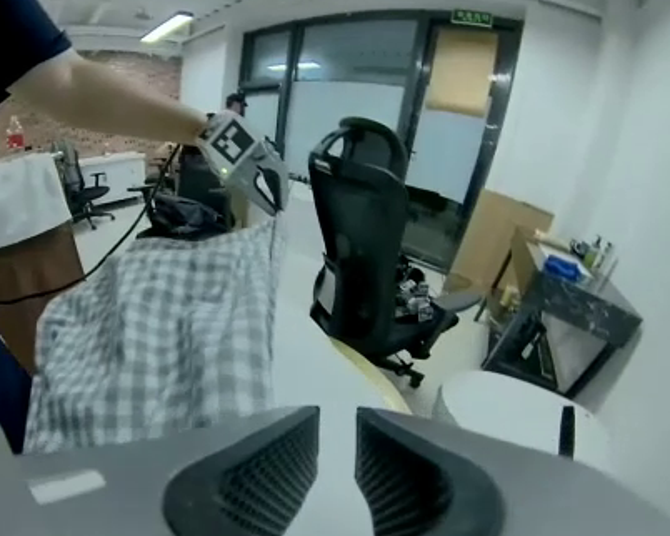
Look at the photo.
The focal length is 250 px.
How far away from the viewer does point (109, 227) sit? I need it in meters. 2.542 m
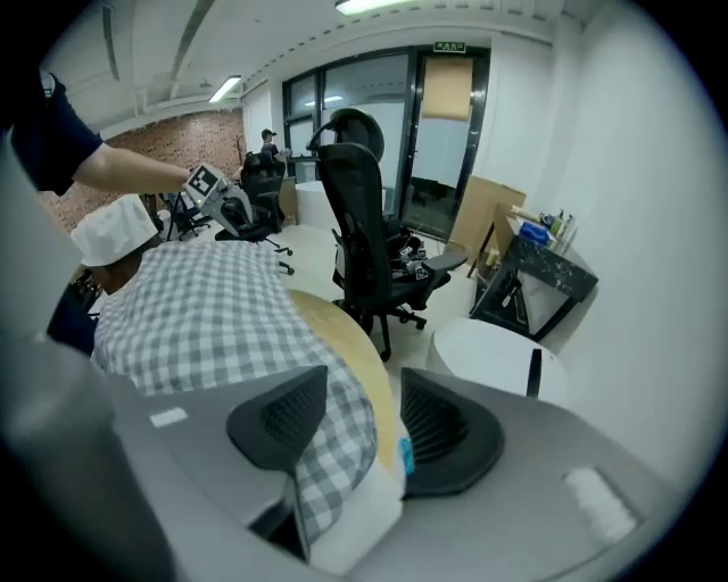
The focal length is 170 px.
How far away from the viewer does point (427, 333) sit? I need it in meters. 1.208 m
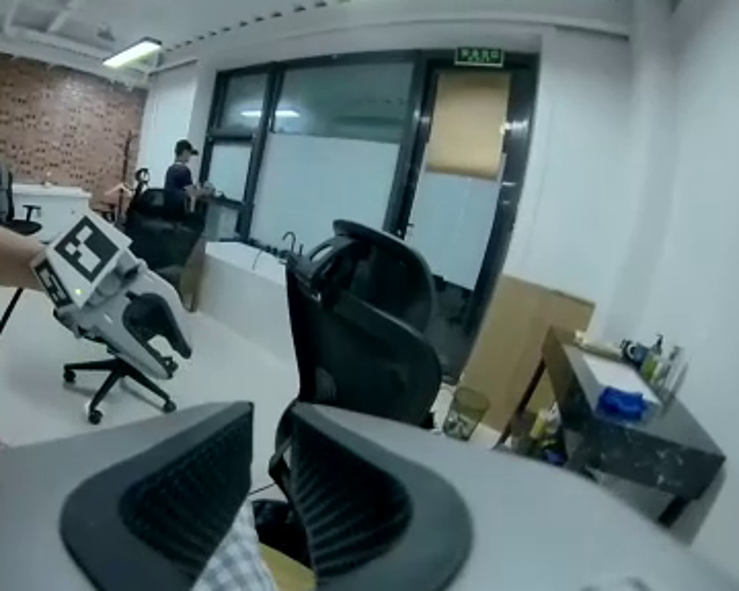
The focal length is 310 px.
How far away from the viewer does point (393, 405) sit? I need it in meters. 0.513 m
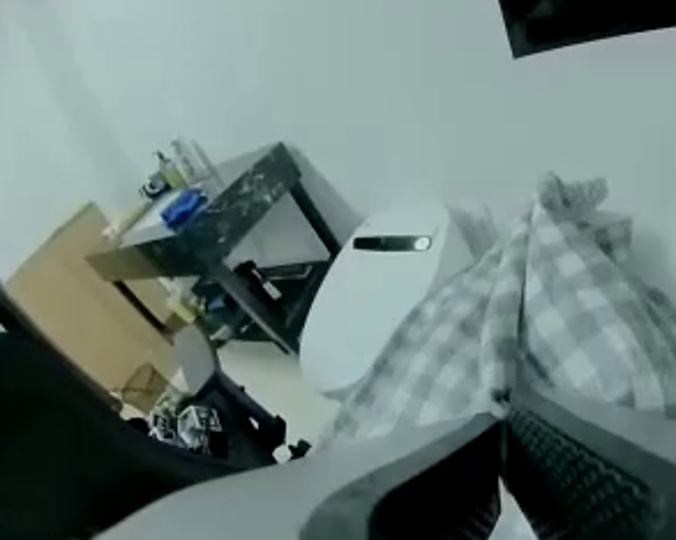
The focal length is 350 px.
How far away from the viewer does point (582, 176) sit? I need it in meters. 0.835 m
